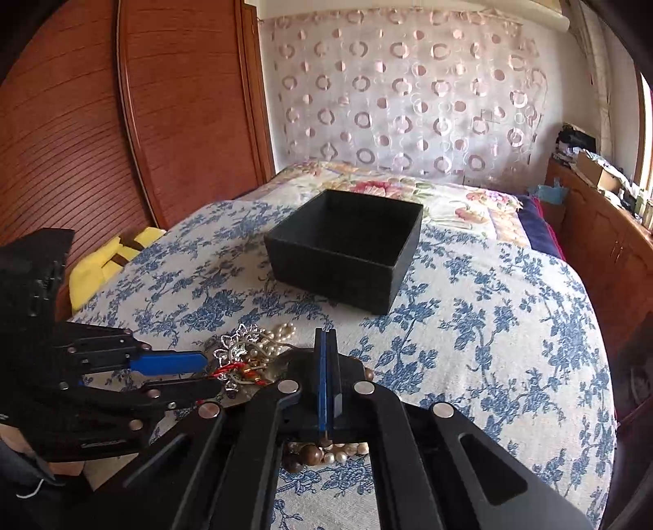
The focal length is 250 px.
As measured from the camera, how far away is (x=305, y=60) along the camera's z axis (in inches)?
60.54

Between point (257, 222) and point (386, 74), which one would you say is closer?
point (257, 222)

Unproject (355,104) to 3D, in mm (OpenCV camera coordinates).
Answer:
(246, -1374, 1688)

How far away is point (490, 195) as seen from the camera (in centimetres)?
107.4

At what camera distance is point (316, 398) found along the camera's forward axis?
78mm

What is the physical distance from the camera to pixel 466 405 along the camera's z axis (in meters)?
0.15

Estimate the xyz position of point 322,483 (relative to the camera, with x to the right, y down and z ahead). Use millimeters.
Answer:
(-2, 131, 118)

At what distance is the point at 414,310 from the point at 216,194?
1.13m

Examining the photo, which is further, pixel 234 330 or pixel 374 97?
pixel 374 97

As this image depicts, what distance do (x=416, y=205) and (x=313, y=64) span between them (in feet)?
6.94

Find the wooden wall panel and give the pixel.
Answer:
[82,122]

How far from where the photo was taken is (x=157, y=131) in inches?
26.57

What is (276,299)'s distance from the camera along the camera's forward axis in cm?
25.0

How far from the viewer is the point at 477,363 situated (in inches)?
6.71

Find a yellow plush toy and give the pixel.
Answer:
(102,265)

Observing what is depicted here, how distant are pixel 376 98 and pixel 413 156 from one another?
57.2 cm

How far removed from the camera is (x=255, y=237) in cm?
34.5

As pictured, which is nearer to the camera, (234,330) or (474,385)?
(474,385)

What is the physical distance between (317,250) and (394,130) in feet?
6.46
